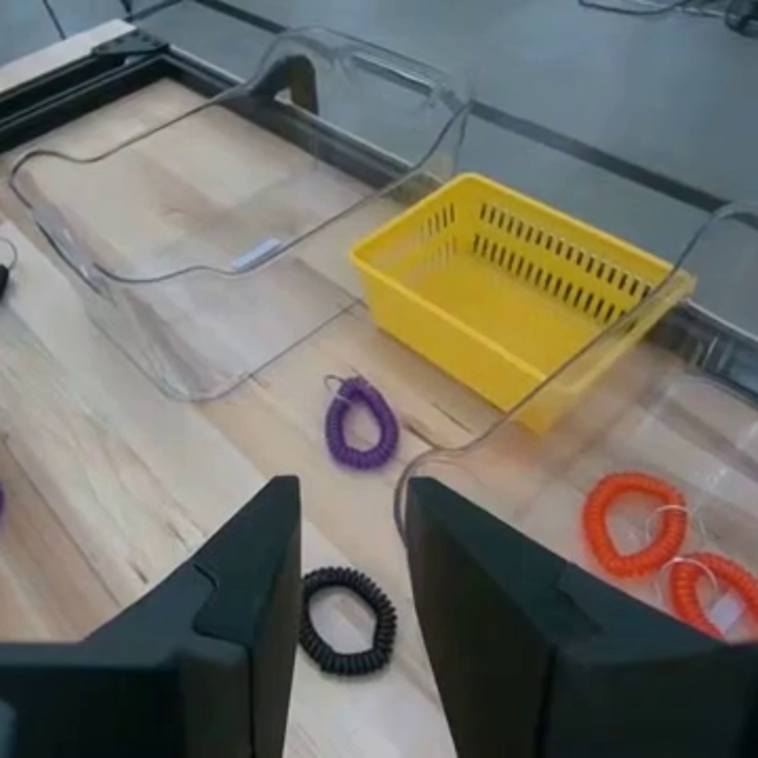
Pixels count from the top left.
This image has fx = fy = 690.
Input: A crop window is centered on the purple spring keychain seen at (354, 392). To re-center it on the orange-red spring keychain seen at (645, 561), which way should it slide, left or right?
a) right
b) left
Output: a
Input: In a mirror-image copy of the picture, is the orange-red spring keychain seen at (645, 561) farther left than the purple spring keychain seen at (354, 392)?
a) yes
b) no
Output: a
